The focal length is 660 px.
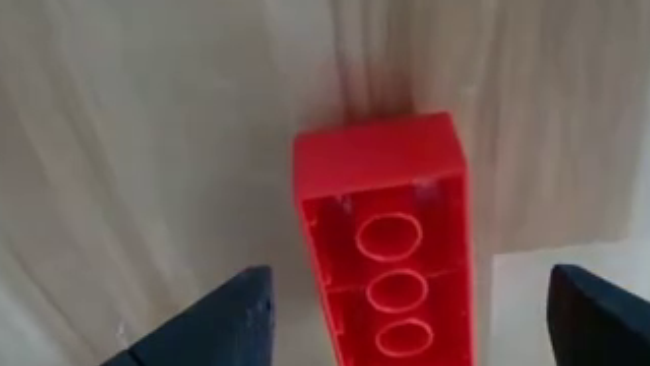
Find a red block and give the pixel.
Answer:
(384, 253)

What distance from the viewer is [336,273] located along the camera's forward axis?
13.2 cm

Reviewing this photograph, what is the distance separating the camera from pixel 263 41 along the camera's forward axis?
0.412ft

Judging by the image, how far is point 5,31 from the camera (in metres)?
0.122

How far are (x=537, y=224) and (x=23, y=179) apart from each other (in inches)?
4.63

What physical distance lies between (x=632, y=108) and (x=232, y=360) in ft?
0.342

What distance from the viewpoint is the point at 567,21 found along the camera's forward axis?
12.6 centimetres

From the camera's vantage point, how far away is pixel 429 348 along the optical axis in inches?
5.82

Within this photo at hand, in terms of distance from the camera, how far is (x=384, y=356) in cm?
14.9

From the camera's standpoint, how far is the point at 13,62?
0.125m

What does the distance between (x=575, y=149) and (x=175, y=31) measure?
0.293 feet

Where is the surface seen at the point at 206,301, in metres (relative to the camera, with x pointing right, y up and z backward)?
(-0.016, -0.016, -0.091)

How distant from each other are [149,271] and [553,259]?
10.1 centimetres

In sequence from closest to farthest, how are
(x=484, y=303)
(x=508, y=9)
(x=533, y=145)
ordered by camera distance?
(x=508, y=9), (x=533, y=145), (x=484, y=303)

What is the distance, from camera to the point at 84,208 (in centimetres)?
14.8

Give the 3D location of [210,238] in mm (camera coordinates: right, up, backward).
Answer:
(-27, -13, -156)

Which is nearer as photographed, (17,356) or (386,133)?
(386,133)

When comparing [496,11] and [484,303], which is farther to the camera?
[484,303]
